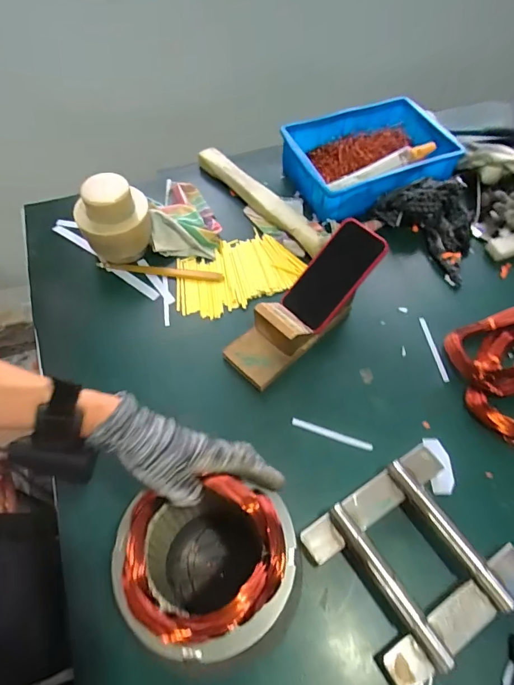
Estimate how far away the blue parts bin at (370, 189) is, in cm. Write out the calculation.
Edges: (288, 182), (456, 138)
True size ≈ 33.0 cm
Apparent size = √((456 − 288)² + (182 − 138)²) = 174 px
Focal length ≈ 440 px
Distance = focal length × true size / apparent size = 440 × 33.0 / 174 = 83.4 cm
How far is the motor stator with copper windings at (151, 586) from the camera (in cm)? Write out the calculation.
Edges: (209, 476), (208, 664)
True size ≈ 17.8 cm
Apparent size = √((209 − 208)² + (664 − 476)²) = 188 px
Distance = focal length × true size / apparent size = 440 × 17.8 / 188 = 41.7 cm
